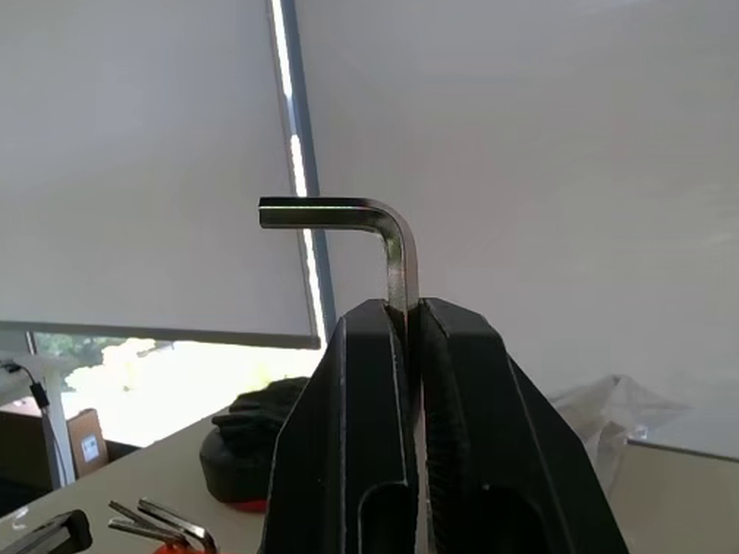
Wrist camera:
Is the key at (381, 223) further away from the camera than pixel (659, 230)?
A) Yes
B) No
B)
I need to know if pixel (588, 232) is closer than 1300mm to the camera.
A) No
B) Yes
B)
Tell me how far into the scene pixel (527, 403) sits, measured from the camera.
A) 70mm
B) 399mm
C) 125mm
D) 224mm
A)
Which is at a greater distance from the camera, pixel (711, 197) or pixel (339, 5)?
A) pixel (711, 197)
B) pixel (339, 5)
B)
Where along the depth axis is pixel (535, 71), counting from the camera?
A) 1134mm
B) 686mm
B)
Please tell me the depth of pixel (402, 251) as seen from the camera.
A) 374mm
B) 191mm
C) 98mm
C)
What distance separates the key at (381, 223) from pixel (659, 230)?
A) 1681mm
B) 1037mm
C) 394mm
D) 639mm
D)
